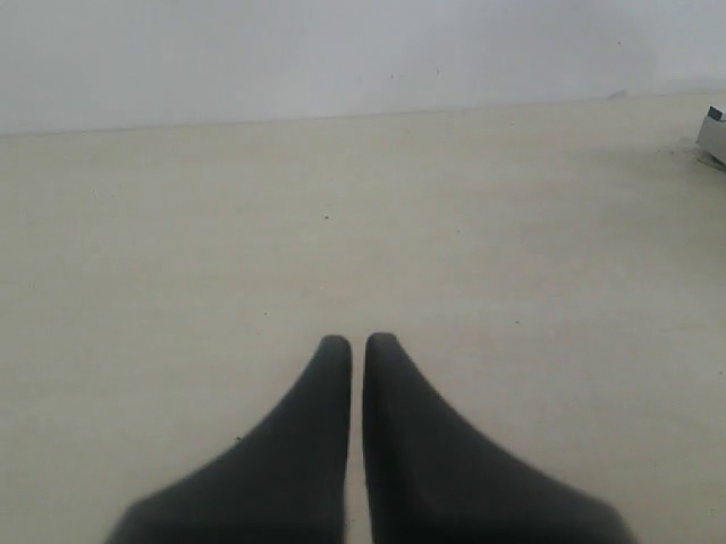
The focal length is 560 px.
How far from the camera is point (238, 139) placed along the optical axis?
0.631 meters

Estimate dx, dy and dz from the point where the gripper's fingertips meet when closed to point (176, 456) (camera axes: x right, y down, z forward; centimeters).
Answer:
(-10.0, 8.0, 18.2)

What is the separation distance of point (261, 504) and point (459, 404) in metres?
0.283

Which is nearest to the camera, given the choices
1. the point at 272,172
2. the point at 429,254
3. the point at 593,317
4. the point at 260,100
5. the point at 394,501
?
the point at 394,501

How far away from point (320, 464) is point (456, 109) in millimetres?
653

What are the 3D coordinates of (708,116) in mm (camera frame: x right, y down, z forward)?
(335, -126, 545)

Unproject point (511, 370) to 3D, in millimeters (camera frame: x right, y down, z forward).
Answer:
(92, 75, 341)

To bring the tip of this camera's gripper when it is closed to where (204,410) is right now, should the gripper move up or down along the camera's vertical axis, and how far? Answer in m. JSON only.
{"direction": "down", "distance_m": 0.063}

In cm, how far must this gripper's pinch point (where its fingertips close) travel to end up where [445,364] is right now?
23.6

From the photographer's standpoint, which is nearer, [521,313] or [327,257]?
[521,313]

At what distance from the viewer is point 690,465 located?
0.285 meters

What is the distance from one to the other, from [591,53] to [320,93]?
317 millimetres

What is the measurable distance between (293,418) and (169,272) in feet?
1.253

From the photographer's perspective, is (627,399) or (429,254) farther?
(429,254)

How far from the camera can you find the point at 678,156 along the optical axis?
557 mm

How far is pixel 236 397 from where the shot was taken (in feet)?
1.091

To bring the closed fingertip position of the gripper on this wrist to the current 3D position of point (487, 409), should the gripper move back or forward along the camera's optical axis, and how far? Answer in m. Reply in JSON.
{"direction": "forward", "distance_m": 0.198}

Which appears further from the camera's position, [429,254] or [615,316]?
[429,254]

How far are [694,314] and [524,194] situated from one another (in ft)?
0.591

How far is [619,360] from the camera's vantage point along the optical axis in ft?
1.130

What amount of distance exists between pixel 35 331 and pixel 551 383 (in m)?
0.340

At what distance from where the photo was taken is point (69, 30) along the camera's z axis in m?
0.591

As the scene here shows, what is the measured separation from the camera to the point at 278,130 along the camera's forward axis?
65.0 centimetres

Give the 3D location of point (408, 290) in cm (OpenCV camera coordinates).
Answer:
(3.5, 3.2, 40.6)

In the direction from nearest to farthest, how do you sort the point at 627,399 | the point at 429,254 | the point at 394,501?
the point at 394,501 → the point at 627,399 → the point at 429,254

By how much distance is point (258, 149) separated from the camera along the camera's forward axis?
610 mm

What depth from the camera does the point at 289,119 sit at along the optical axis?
670mm
